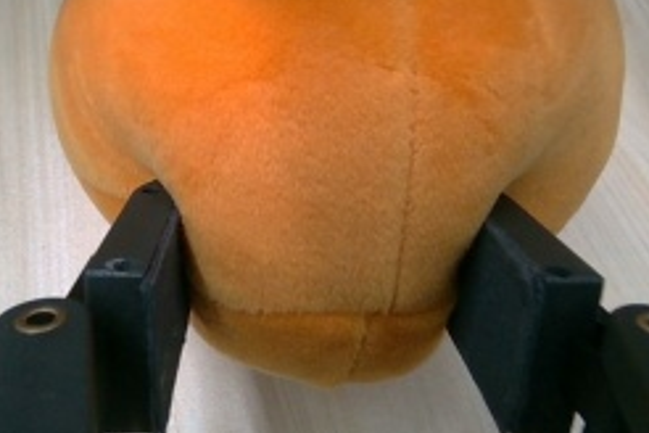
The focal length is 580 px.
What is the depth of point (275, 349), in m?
0.087
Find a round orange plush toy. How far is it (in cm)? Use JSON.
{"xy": [339, 51], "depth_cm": 7.2}
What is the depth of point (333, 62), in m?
0.072
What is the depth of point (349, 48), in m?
0.072
